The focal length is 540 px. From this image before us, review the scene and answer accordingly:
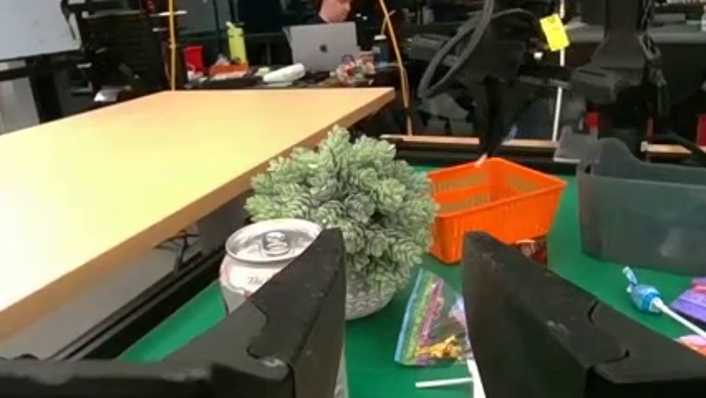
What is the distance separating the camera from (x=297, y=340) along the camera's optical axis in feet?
0.211

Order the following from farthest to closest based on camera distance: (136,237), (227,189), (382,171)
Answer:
1. (227,189)
2. (136,237)
3. (382,171)

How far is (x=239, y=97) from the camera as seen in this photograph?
1362 mm

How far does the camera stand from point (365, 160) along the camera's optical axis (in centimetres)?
40.1

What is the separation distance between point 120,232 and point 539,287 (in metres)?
0.583

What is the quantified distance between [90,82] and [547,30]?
2606mm

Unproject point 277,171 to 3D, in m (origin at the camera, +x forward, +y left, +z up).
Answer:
(0.409, 0.058, 0.021)

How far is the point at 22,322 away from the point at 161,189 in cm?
28.0

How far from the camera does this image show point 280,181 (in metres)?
0.406

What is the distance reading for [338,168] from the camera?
15.84 inches

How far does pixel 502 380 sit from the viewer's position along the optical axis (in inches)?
3.44

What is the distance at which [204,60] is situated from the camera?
2899 millimetres

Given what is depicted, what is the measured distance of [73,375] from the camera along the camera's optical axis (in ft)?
0.118

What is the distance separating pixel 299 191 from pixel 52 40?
11.763 ft

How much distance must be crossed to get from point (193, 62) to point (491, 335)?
2.737 meters

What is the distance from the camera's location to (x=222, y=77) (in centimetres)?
223.9

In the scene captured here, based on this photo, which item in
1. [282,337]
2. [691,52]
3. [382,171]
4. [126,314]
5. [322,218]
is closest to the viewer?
[282,337]

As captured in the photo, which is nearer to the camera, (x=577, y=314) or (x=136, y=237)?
(x=577, y=314)

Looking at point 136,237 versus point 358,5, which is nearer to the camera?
point 136,237

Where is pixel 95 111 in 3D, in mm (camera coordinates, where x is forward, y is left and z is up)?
(1330, 654, 221)

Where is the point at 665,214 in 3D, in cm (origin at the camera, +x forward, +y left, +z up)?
(45.6, -26.2, -1.3)

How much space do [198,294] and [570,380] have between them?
0.460m

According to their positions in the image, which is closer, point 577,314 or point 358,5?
point 577,314
